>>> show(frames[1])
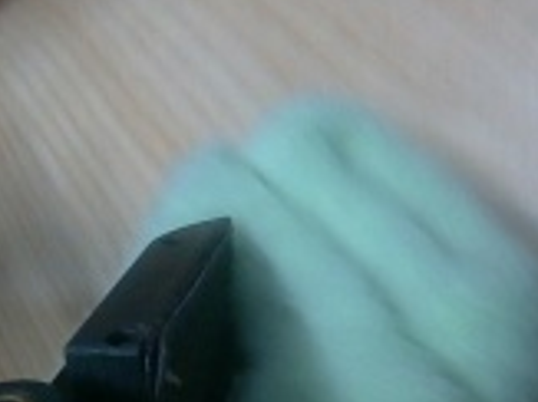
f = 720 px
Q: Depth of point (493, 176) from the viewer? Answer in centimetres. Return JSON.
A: {"answer_cm": 13.8}
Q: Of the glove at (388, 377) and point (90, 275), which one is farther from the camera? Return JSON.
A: {"answer": "point (90, 275)"}
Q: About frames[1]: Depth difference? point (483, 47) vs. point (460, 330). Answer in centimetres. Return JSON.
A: {"answer_cm": 6.9}
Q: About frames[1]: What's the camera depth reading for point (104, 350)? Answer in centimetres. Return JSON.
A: {"answer_cm": 7.0}
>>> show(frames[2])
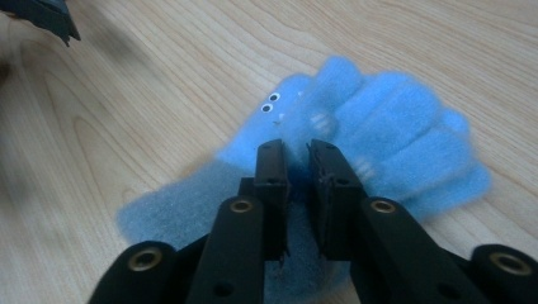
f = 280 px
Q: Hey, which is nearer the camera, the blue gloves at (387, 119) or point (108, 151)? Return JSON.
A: {"answer": "blue gloves at (387, 119)"}
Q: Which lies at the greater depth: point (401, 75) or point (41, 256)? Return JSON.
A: {"answer": "point (41, 256)"}
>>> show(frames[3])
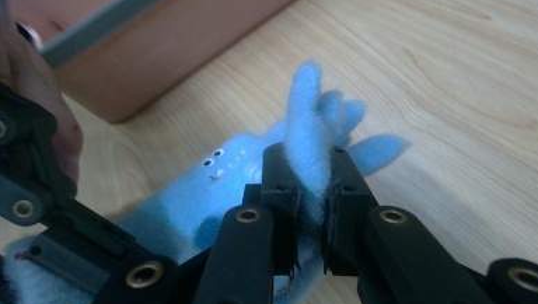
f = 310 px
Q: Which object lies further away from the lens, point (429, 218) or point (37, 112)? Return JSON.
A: {"answer": "point (429, 218)"}
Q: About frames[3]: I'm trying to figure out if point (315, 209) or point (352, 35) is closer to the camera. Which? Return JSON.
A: {"answer": "point (315, 209)"}
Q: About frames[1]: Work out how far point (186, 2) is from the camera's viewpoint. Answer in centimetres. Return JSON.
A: {"answer_cm": 20.7}
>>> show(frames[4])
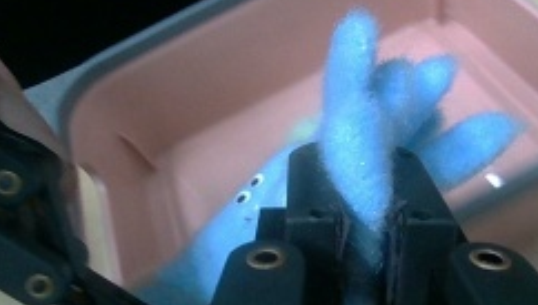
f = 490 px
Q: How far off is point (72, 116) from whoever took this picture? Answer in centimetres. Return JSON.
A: {"answer_cm": 29.0}
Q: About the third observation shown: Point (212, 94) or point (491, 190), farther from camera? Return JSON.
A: {"answer": "point (212, 94)"}
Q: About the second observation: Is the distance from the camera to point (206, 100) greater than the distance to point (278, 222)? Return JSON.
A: {"answer": true}
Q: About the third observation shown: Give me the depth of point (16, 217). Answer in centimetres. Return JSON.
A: {"answer_cm": 8.3}
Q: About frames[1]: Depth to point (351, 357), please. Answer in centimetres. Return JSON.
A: {"answer_cm": 8.7}
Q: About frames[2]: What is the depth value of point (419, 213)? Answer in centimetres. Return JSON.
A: {"answer_cm": 9.0}
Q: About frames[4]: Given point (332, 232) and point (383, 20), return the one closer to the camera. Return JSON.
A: {"answer": "point (332, 232)"}
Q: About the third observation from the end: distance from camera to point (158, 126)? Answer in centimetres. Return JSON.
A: {"answer_cm": 14.7}
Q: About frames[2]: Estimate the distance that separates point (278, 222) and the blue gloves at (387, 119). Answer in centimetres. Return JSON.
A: {"answer_cm": 5.3}
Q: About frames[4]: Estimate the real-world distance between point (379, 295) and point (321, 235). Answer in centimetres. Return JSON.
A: {"answer_cm": 1.8}
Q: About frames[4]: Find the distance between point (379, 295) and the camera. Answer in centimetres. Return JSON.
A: {"answer_cm": 8.5}
